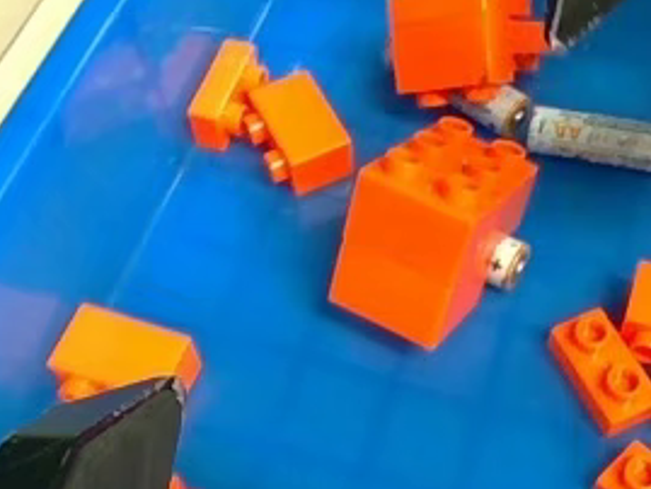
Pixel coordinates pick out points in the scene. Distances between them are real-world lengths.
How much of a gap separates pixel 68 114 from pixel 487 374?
0.11 meters

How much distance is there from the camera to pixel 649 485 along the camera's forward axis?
19.7 cm

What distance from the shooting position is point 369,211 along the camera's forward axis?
0.692ft

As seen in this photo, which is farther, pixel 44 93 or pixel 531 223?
pixel 531 223

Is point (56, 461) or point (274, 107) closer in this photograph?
point (56, 461)

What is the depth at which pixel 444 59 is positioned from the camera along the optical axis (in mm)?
254

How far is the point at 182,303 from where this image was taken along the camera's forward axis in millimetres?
242

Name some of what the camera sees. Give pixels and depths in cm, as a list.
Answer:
- large orange brick (429, 223): 20.4 cm

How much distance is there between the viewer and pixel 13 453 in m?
0.08

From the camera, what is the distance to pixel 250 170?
0.26 m

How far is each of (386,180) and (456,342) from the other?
4.7 centimetres

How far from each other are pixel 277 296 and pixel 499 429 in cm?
6.5

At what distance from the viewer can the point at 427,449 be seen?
215mm

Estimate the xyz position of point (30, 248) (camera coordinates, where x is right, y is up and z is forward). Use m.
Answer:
(-0.061, -0.001, 0.209)

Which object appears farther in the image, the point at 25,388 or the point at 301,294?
the point at 301,294

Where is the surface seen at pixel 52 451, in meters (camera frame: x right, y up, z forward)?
(-0.022, -0.017, 0.077)

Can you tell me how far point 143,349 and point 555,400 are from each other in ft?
0.31

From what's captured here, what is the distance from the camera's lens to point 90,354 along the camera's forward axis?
0.22m
